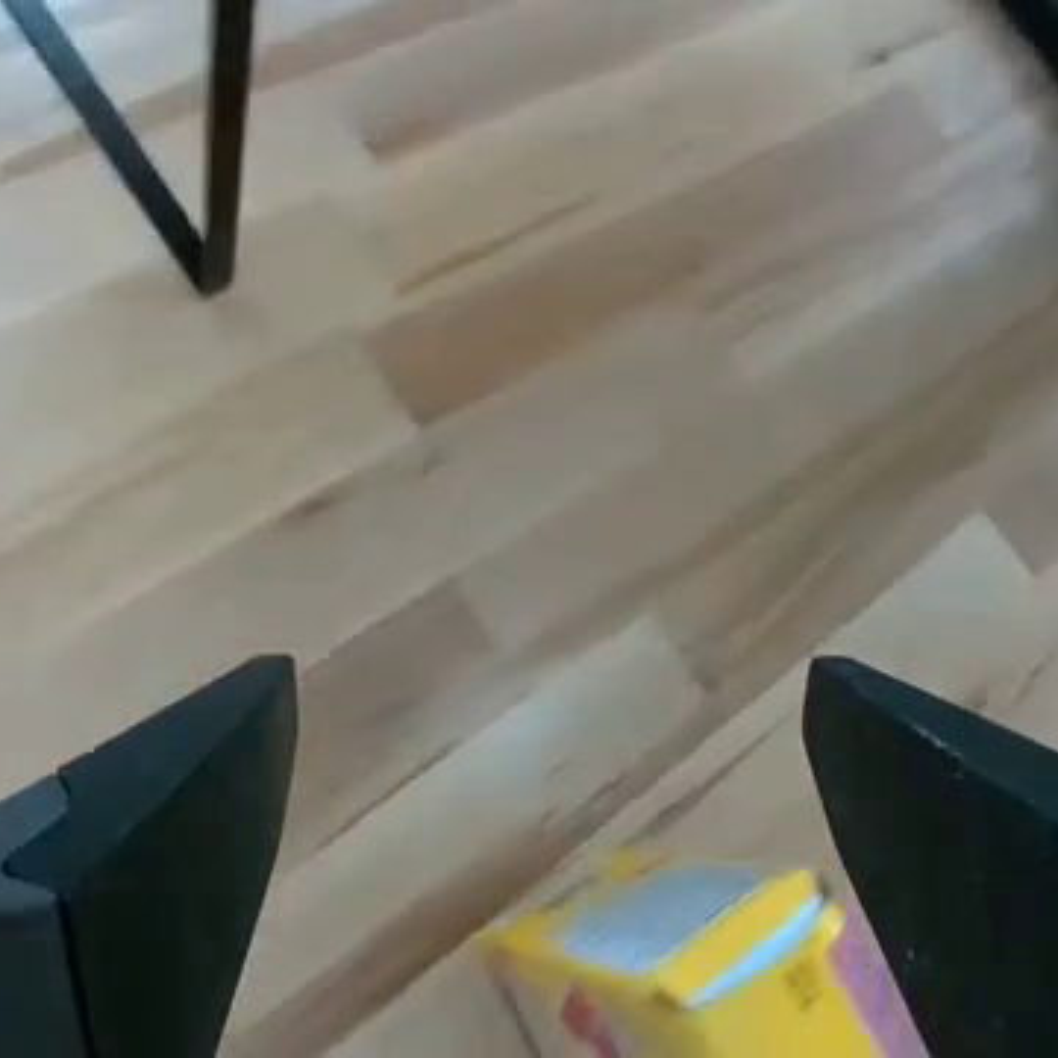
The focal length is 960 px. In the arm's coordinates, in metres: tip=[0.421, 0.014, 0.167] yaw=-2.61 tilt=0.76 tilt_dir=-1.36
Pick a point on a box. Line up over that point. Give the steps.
Box: pixel (706, 947)
Where the gripper would land: (335, 818)
Gap right in the image: about 0.048 m
Gap up in the image: about -0.029 m
Image right, in the arm's axes = (cos(yaw), sin(yaw)) = (cos(-2.61), sin(-2.61)) = (-0.862, -0.507)
Image up, in the arm's axes = (-sin(yaw), cos(yaw)) = (0.507, -0.862)
Move = gap right * image right + gap up * image up = 0.048 * (-0.862, -0.507) + (-0.029) * (0.507, -0.862) = (-0.056, 0.001) m
New position = tip + move = (0.421, 0.014) + (-0.056, 0.001) = (0.365, 0.015) m
Distance to move = sqrt((-0.056)^2 + 0.001^2) = 0.056 m
Lined up before moving (within 0.02 m)? 0.056 >= 0.02, so no
